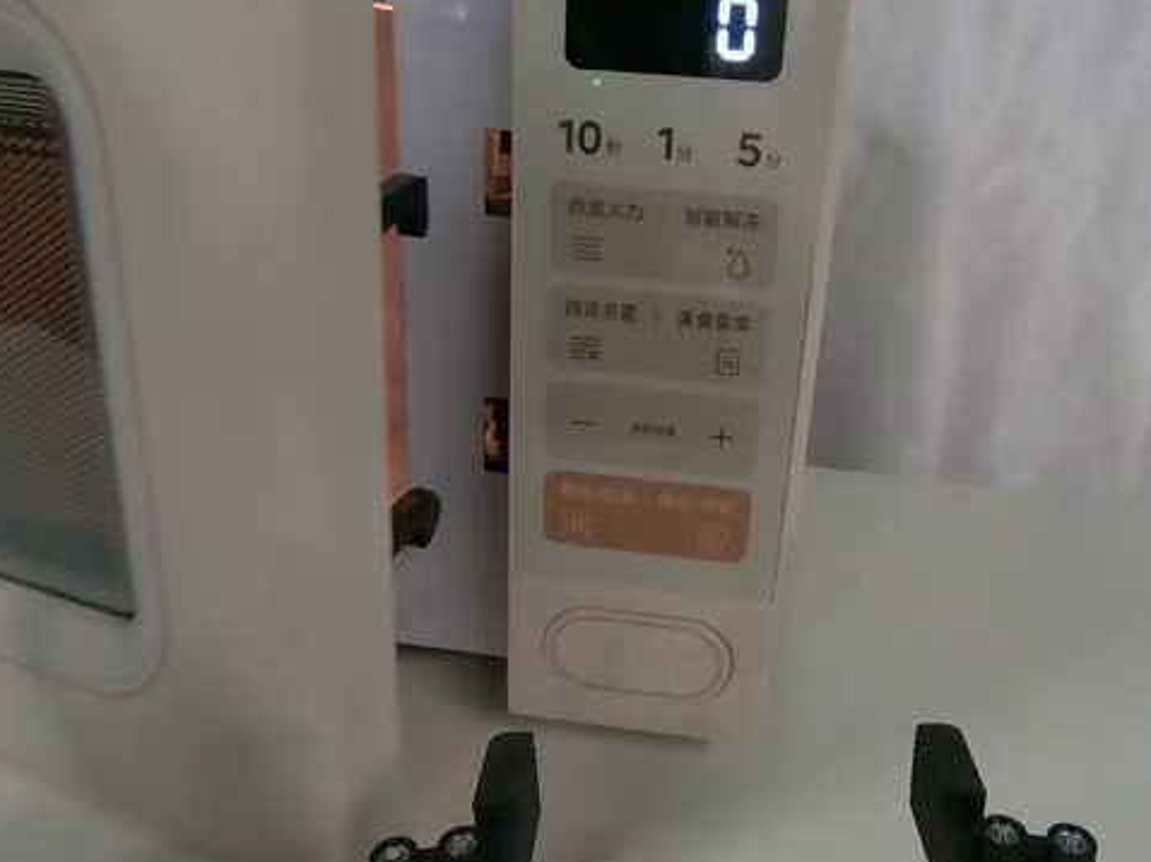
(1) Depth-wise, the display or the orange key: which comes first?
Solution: display
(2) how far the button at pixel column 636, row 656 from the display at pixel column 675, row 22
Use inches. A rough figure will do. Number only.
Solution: 7
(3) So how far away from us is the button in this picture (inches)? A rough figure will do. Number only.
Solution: 11
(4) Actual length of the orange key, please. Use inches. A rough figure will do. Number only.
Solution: 2
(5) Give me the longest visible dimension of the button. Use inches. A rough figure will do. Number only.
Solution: 2
